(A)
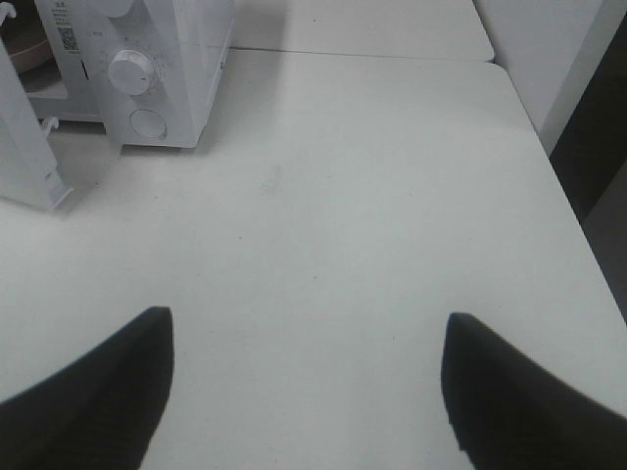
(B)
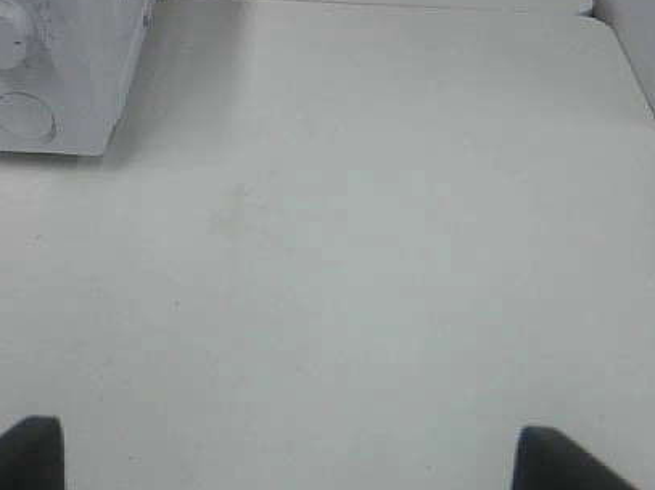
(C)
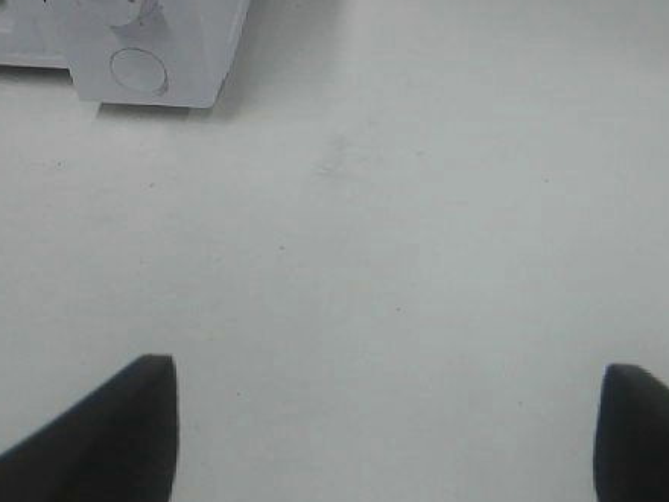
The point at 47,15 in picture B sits 451 mm from the camera.
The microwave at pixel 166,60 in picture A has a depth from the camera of 451 mm.
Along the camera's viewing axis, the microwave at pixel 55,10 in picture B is 449 mm out.
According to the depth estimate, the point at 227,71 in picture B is 621 mm from the camera.
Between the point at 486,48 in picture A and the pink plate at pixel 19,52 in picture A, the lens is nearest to the pink plate at pixel 19,52 in picture A.
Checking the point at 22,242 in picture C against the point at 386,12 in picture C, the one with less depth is the point at 22,242 in picture C.
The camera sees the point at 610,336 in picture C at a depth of 417 mm.
